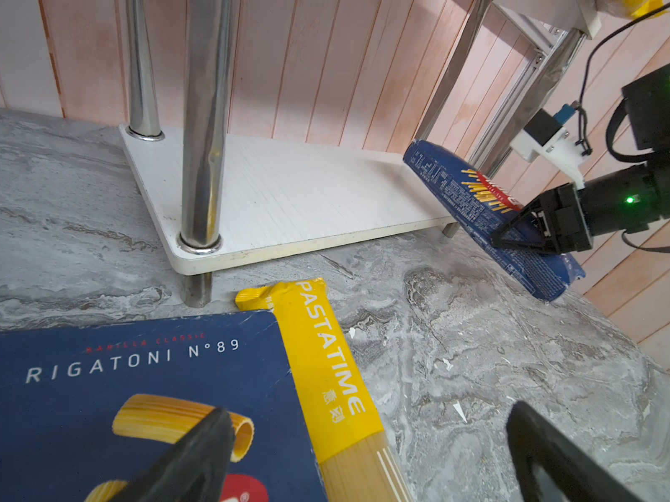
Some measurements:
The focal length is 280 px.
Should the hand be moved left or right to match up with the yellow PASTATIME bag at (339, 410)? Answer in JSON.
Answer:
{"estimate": "left"}
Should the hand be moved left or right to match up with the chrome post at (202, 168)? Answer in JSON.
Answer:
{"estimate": "left"}
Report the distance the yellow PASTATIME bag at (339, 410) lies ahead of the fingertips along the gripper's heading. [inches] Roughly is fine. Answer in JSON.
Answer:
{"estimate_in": 3}
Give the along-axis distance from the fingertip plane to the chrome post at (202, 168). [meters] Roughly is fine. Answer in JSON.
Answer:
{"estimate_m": 0.12}
